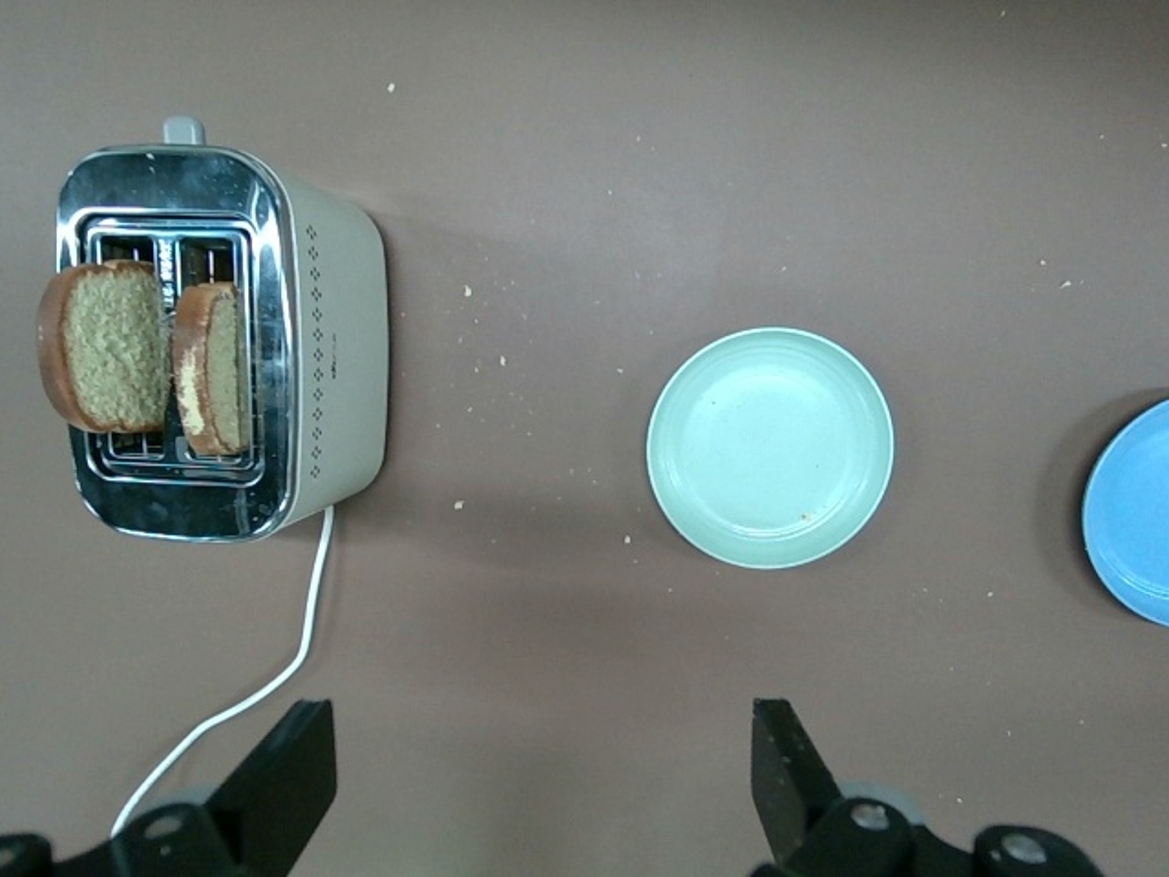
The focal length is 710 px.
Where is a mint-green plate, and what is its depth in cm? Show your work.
Location: (769, 448)
Edges: (647, 447), (894, 447)
Apparent size = 894 - 647 = 247 px
True size ~ 19.9 cm
Depth = focal length * true size / apparent size = 710 * 19.9 / 247 = 57.2 cm
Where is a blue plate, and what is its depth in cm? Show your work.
Location: (1126, 497)
Edges: (1126, 428), (1126, 605)
Apparent size = 605 - 428 = 177 px
True size ~ 14.5 cm
Depth = focal length * true size / apparent size = 710 * 14.5 / 177 = 58.2 cm
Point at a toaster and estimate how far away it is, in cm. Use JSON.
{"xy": [185, 205], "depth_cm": 42.2}
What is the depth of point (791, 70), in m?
0.553
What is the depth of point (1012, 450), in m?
0.579
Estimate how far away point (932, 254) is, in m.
0.563
